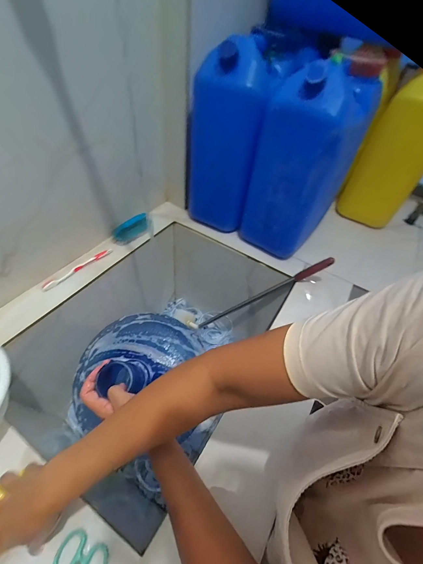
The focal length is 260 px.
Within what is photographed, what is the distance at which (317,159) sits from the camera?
586mm

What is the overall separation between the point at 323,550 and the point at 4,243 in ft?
2.051

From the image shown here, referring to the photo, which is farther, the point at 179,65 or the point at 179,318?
the point at 179,318

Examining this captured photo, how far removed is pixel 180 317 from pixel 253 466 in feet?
2.005

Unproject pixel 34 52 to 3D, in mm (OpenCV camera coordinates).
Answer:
(-277, -359, 409)

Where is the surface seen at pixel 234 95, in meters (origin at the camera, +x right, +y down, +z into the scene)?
(0.050, -0.399, 0.559)

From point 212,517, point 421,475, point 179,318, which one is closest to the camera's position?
point 421,475

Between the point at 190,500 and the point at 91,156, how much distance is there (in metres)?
0.643

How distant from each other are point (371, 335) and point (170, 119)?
0.648 metres

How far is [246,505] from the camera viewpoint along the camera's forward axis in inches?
14.96

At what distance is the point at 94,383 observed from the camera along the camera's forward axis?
362 mm

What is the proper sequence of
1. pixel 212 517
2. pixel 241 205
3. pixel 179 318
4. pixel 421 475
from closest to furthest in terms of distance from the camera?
pixel 421 475 → pixel 212 517 → pixel 241 205 → pixel 179 318

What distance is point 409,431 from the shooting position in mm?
182

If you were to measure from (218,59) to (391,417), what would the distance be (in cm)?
65.4

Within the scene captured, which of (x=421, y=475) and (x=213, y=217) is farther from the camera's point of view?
(x=213, y=217)

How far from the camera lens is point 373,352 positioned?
0.615ft

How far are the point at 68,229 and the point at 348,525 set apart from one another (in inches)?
26.04

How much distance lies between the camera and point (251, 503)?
1.252ft

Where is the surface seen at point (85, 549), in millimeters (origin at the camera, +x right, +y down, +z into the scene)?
(-158, 334, 326)

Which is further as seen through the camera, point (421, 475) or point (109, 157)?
point (109, 157)

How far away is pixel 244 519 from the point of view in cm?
37.0

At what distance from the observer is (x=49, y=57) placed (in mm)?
421

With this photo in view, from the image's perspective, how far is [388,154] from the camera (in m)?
0.811
